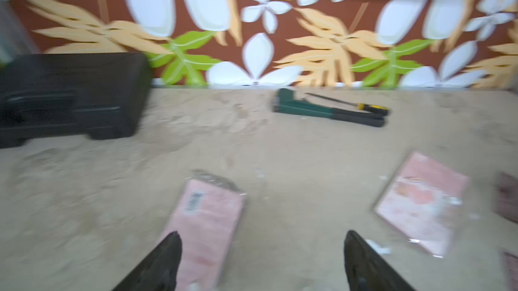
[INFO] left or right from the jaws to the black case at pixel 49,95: left
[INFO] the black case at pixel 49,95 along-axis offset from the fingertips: 23.2 centimeters
